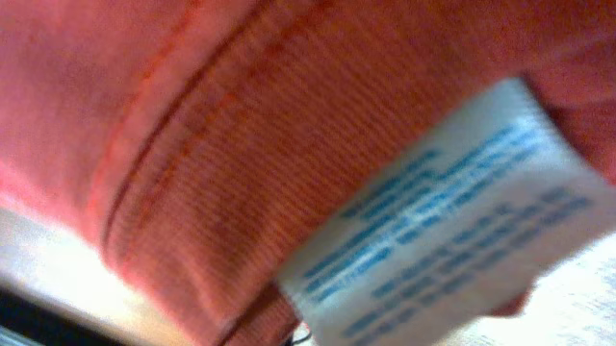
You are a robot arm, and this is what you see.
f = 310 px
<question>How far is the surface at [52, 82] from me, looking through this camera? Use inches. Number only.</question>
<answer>3.3</answer>
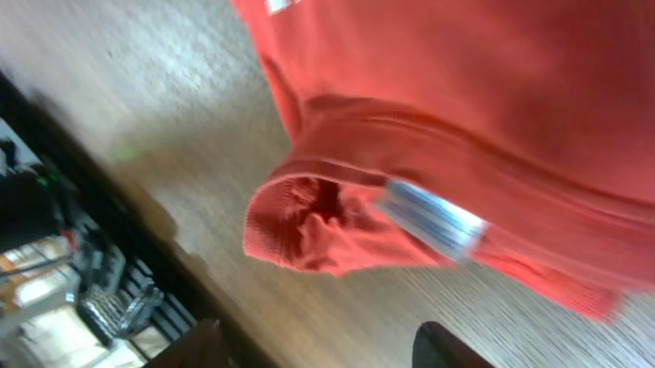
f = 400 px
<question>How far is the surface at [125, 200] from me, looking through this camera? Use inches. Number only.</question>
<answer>13.5</answer>
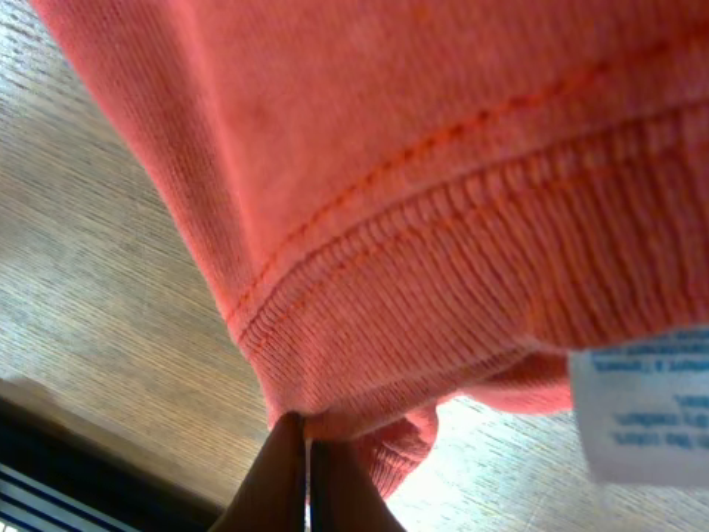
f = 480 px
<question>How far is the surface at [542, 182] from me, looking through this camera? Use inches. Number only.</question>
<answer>3.0</answer>
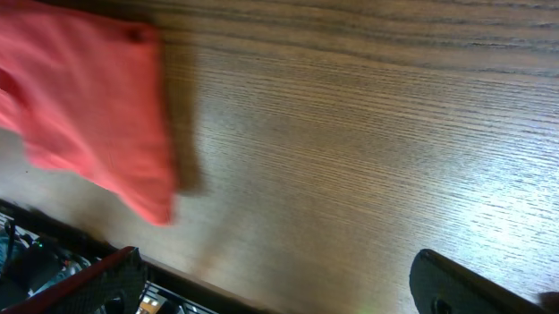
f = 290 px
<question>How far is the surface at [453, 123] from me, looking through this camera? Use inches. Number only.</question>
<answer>5.9</answer>
